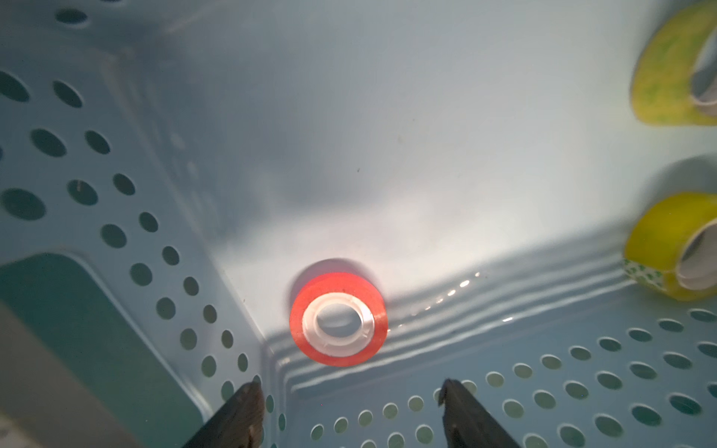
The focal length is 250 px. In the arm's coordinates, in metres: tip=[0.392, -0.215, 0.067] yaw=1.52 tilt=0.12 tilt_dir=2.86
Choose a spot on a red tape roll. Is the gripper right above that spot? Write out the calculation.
Red tape roll: pixel (340, 282)
Spot straight below the gripper: (352, 306)
Gap right in the picture ≈ -0.007 m
Gap up in the picture ≈ 0.014 m
Picture right, in the arm's axes = (cos(yaw), sin(yaw)) = (cos(1.52), sin(1.52)) = (0.051, 0.999)
Picture up, in the arm's axes = (-sin(yaw), cos(yaw)) = (-0.999, 0.051)
Move = gap right * picture right + gap up * picture up = -0.007 * (0.051, 0.999) + 0.014 * (-0.999, 0.051) = (-0.014, -0.006) m
New position = tip + move = (0.392, -0.215) + (-0.014, -0.006) = (0.378, -0.221) m
Length of the move = sqrt((-0.014)^2 + (-0.006)^2) = 0.015 m
Lined up (within 0.02 m)? 0.015 < 0.02, so yes
